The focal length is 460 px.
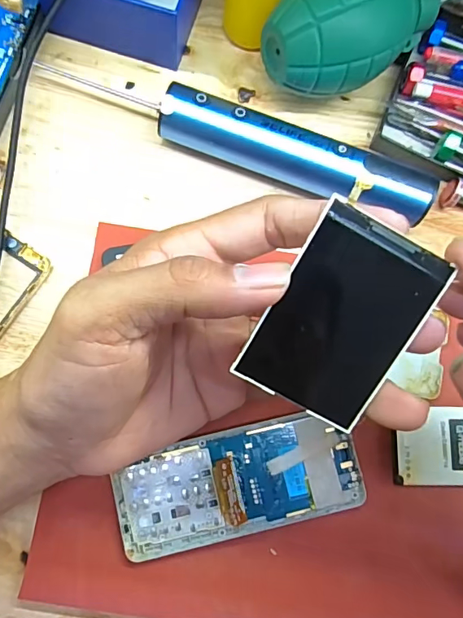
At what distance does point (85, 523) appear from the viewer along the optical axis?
0.714 feet

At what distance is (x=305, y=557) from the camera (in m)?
0.228

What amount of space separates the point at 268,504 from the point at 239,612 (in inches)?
2.17

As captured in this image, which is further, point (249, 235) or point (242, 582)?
point (242, 582)

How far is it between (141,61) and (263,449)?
9.22 inches

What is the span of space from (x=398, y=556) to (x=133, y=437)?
0.154m

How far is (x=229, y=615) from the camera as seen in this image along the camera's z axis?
0.725 feet

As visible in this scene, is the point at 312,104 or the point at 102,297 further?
the point at 312,104

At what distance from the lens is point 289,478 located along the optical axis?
0.228 metres

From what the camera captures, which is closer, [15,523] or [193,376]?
[193,376]

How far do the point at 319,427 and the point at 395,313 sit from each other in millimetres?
102

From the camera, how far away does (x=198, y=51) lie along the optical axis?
28.5 centimetres

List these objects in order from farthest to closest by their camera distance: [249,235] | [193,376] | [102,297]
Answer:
[193,376]
[249,235]
[102,297]

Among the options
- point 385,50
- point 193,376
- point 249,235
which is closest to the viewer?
point 249,235

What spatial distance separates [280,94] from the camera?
284 millimetres

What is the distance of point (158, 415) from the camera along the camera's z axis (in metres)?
0.179

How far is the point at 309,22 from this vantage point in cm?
23.2

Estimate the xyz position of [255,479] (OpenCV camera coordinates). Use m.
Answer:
(0.012, 0.085, 0.227)

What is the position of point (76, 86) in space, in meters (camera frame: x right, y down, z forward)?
(-0.093, -0.132, 0.271)

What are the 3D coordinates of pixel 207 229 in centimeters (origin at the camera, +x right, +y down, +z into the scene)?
(-0.9, -2.8, 16.2)

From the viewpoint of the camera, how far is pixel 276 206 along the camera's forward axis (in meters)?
0.160

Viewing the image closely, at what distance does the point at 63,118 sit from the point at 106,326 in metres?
0.187
